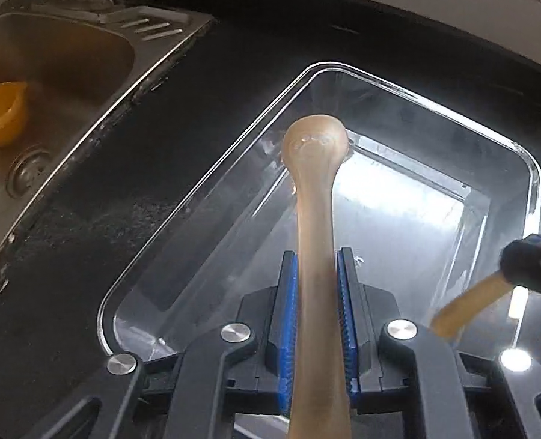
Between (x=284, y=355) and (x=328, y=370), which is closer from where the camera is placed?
(x=284, y=355)

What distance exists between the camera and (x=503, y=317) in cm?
18.9

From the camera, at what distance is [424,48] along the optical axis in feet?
1.199

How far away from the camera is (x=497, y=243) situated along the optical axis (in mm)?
239

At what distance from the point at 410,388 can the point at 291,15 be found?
43.6cm

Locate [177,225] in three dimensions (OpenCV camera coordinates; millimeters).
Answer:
(-54, 4, 212)

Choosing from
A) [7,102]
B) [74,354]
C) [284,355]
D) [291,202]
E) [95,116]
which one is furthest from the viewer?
[7,102]

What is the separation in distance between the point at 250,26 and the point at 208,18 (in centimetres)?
5.2

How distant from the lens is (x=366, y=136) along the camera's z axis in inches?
11.74

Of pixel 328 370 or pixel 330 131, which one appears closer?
pixel 328 370

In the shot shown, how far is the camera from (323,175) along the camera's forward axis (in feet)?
0.446

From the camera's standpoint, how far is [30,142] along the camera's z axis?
1.705 feet

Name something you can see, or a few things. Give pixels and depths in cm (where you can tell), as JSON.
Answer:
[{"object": "tan translucent spoon", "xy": [318, 236], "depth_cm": 12.4}, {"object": "orange cup", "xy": [2, 122], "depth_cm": 46.6}, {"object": "clear plastic container", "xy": [522, 164]}]

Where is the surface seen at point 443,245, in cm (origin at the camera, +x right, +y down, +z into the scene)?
(12.4, 2.1, 24.8)

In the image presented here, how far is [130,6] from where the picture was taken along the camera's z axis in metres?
0.400

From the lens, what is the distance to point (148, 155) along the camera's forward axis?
11.37 inches

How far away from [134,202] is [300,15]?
0.302 metres

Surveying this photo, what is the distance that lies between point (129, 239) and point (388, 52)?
0.328 metres
